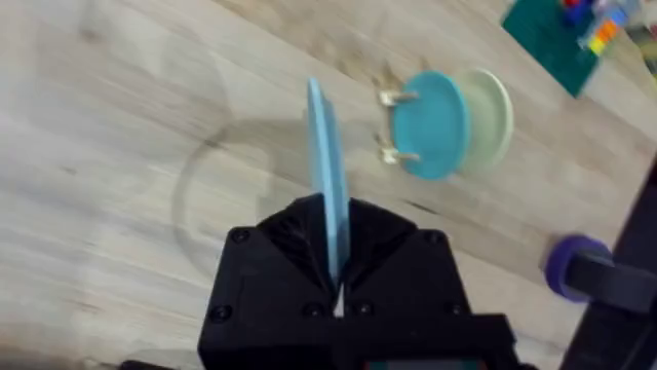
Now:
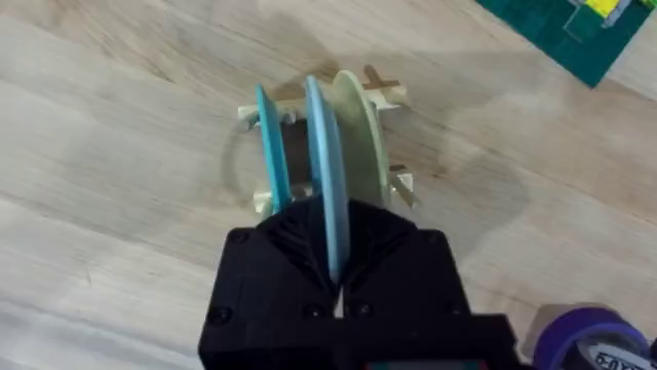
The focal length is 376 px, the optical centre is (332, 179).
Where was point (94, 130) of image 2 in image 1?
[297, 104]
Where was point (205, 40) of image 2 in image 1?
[374, 51]
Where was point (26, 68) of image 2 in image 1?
[259, 59]
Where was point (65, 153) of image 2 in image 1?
[274, 119]
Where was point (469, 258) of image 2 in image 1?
[512, 202]
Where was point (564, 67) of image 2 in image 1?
[561, 84]
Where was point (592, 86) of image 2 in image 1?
[575, 97]
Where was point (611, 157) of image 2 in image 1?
[584, 139]
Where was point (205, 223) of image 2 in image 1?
[359, 173]
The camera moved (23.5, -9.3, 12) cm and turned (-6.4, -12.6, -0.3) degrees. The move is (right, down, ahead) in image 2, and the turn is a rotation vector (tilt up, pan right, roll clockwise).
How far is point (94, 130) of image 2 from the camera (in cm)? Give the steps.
In image 1: (297, 104)
Lens distortion: small
Without the rotation = (297, 104) rotated by (6.4, 12.6, 0.3) degrees = (381, 59)
Disparity in x = 381 − 94 = 287 px
Pixels from centre = 381 − 332 = 49 px
Depth = (focal length × move right − pixels from centre × move ahead) ÷ disparity = (376 × 23.5 − 49 × 12) ÷ 287 = (8836 − 588) ÷ 287 = 8248 ÷ 287 = 28.7 cm
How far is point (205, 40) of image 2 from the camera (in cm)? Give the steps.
In image 1: (374, 51)
Lens distortion: small
Without the rotation = (374, 51) rotated by (6.4, 12.6, 0.3) degrees = (466, -6)
Disparity in x = 466 − 205 = 261 px
Pixels from centre = 466 − 332 = 134 px
Depth = (focal length × move right − pixels from centre × move ahead) ÷ disparity = (376 × 23.5 − 134 × 12) ÷ 261 = (8836 − 1608) ÷ 261 = 7228 ÷ 261 = 27.7 cm
